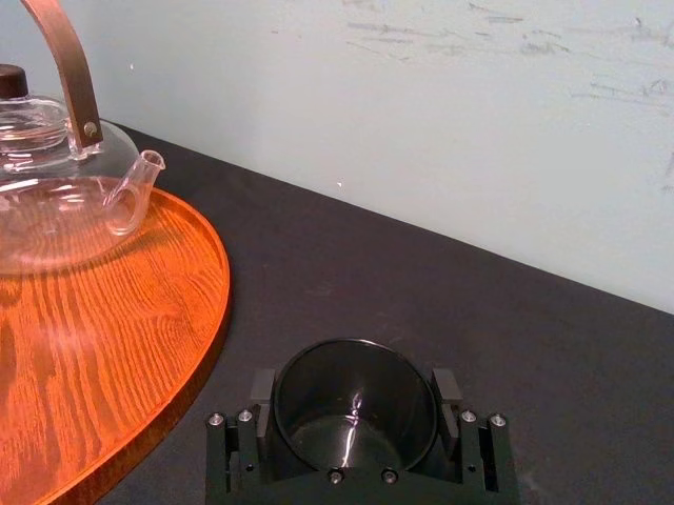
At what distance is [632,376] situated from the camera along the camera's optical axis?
266 millimetres

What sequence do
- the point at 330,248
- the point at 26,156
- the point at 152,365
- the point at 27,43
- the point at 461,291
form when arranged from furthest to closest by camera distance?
the point at 27,43 > the point at 330,248 > the point at 461,291 > the point at 26,156 > the point at 152,365

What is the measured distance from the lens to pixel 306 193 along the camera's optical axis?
42.7 centimetres

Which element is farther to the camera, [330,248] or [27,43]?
[27,43]

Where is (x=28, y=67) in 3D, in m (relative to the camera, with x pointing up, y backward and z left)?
(0.270, -0.580, 0.438)

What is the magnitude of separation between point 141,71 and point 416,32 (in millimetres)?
335

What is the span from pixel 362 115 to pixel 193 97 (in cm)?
21.0

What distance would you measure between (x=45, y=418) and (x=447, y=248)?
304 millimetres

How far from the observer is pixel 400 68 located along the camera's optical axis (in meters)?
0.343

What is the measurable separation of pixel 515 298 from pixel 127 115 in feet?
1.661

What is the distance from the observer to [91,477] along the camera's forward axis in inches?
6.55

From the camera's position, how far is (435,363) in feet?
0.846

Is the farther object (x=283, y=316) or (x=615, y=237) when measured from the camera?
(x=615, y=237)

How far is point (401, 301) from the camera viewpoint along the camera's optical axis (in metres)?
0.303

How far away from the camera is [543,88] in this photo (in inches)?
11.87

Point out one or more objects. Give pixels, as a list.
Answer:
- dark glass (352,411)

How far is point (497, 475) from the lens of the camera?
13.8cm

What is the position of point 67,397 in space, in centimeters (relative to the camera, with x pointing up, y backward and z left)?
(-7.0, -20.9, 13.8)
